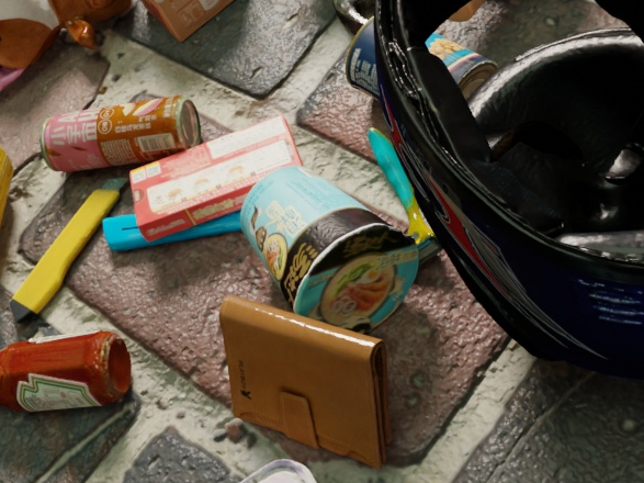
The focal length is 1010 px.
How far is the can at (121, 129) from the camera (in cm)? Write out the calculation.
Opposite edges: (41, 148), (200, 122)
Physical size across the view ≈ 15.4 cm
Size in pixels = √((200 - 41)² + (148 - 122)²) = 161 px
Distance = focal length · physical size / size in pixels = 1010 · 15.4 / 161 = 96.6 cm
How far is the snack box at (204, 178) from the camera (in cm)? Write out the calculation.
Opposite edges: (133, 209), (297, 148)
Physical size across the view ≈ 15.5 cm
Size in pixels = √((297 - 133)² + (209 - 148)²) = 175 px
Distance = focal length · physical size / size in pixels = 1010 · 15.5 / 175 = 89.5 cm
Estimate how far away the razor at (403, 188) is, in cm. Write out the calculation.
Opposite edges: (371, 128), (431, 257)
Physical size across the view ≈ 11.8 cm
Size in pixels = √((431 - 371)² + (257 - 128)²) = 142 px
Distance = focal length · physical size / size in pixels = 1010 · 11.8 / 142 = 83.9 cm
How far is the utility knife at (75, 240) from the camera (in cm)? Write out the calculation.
Opposite edges: (119, 177), (15, 321)
Physical size across the view ≈ 16.5 cm
Size in pixels = √((119 - 15)² + (321 - 177)²) = 178 px
Distance = focal length · physical size / size in pixels = 1010 · 16.5 / 178 = 93.6 cm
